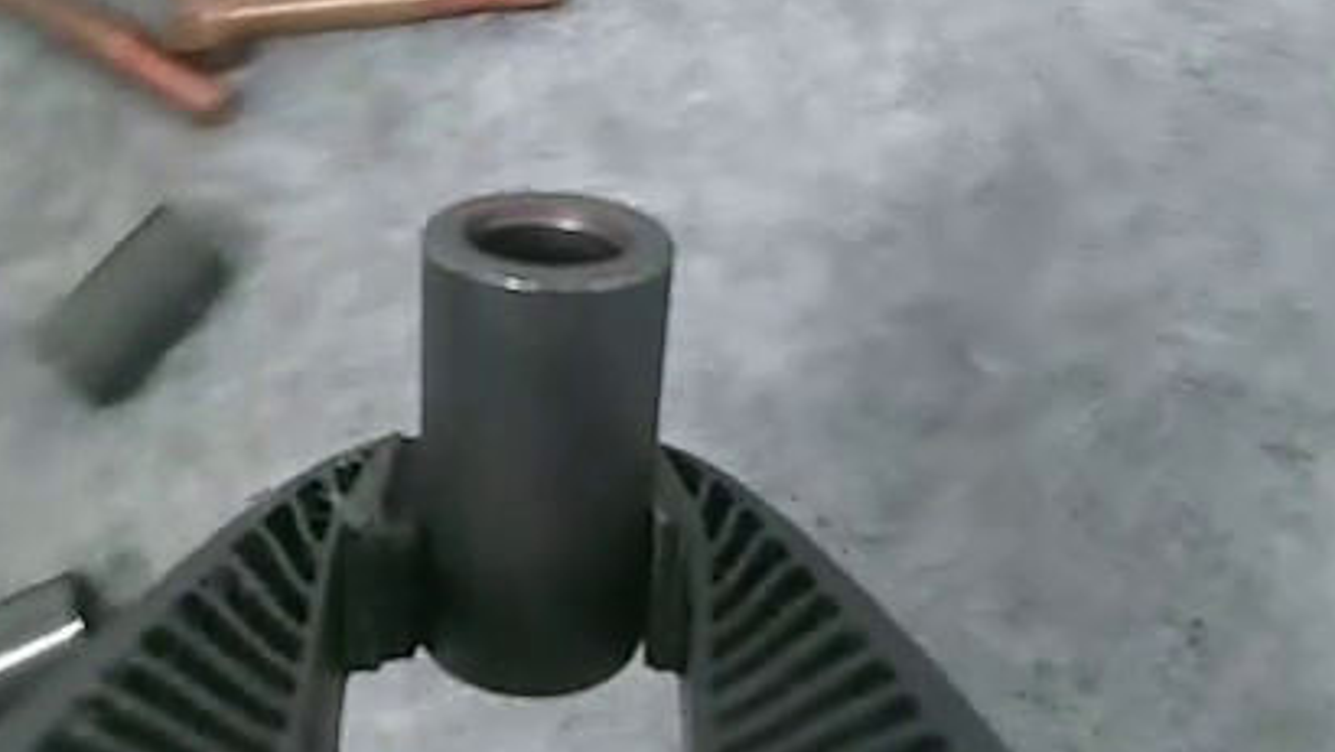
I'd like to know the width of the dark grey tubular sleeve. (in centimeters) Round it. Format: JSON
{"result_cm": 2}

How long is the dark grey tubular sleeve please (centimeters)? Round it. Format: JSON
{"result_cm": 4}

